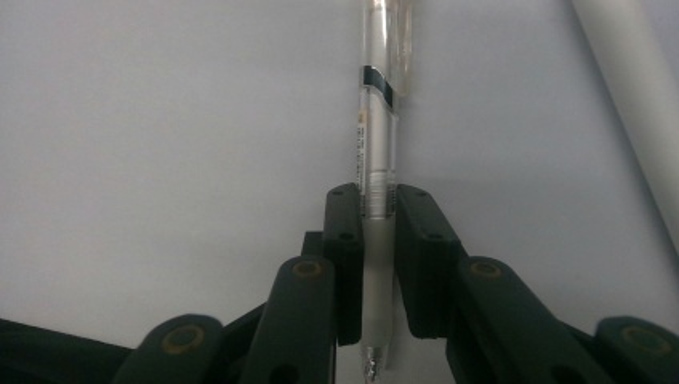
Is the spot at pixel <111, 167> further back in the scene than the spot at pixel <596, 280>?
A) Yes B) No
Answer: A
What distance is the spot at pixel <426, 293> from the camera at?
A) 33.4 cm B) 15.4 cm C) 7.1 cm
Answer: C
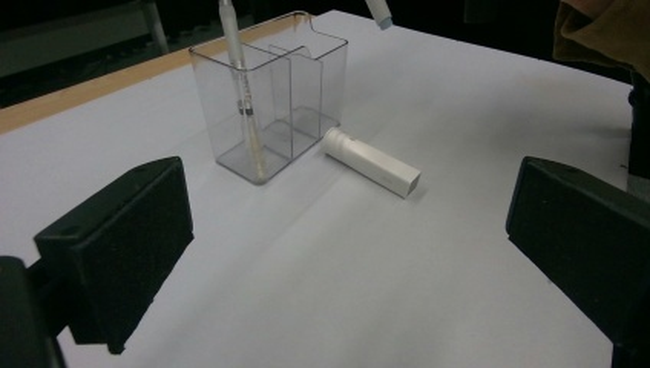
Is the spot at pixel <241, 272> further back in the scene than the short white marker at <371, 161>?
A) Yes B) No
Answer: B
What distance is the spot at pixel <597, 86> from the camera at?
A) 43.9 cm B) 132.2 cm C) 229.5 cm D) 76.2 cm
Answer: A
